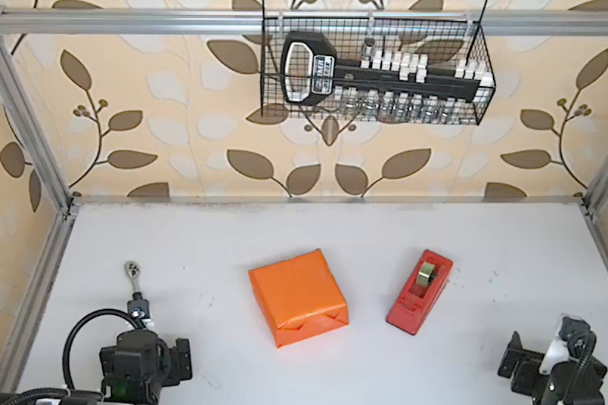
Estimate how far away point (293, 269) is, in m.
1.014
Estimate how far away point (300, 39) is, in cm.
81.5
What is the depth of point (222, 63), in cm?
100.9
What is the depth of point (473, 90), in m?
0.859
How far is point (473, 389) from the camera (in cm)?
96.4
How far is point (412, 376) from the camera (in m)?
0.984
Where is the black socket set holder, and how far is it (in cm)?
(310, 69), 85.2 cm
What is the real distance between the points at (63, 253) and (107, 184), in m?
0.184
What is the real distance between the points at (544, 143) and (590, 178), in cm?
17.3
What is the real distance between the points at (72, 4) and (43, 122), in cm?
27.0
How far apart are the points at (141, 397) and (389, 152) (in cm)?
70.5
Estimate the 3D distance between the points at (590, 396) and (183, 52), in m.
0.833
